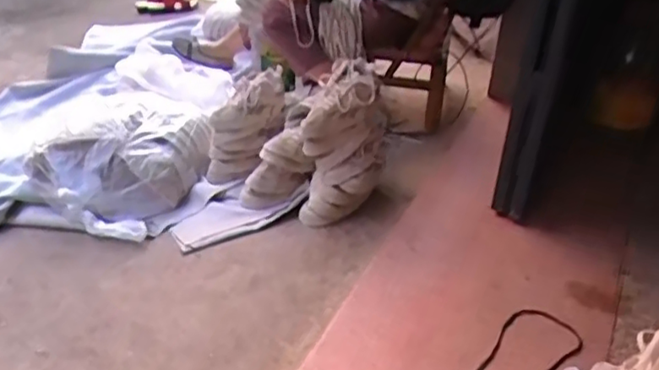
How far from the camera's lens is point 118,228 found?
1.532m

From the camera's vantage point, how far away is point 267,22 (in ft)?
6.540

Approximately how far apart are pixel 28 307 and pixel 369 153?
2.858 ft

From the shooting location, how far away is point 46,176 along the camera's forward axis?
5.143ft

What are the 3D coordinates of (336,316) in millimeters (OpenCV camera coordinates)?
(15, 266, 1306)

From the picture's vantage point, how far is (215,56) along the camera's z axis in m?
2.324

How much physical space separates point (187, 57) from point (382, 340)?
56.25 inches

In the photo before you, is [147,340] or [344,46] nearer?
[147,340]

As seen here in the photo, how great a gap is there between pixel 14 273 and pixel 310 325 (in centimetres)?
75.0

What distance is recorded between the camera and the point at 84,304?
141.4 centimetres

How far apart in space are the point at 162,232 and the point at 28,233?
0.316m

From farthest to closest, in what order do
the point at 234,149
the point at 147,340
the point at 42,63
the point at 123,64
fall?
the point at 42,63 → the point at 123,64 → the point at 234,149 → the point at 147,340

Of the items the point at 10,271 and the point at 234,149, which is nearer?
the point at 10,271

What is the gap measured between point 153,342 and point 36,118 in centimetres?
104.7

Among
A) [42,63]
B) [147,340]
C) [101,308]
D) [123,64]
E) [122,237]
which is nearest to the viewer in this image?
[147,340]

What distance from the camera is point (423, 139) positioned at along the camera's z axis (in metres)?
2.088

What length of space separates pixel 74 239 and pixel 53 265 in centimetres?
7.6

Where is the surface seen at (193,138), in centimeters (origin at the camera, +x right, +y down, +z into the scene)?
(-36.7, -12.6, 173.3)

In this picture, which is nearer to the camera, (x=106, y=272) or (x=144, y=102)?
(x=106, y=272)

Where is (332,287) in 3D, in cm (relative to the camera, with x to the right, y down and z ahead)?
(0.6, 22.2, 139.5)

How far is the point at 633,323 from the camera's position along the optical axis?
4.351 feet

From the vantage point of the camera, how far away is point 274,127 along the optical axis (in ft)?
5.888

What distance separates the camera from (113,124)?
163.5 cm
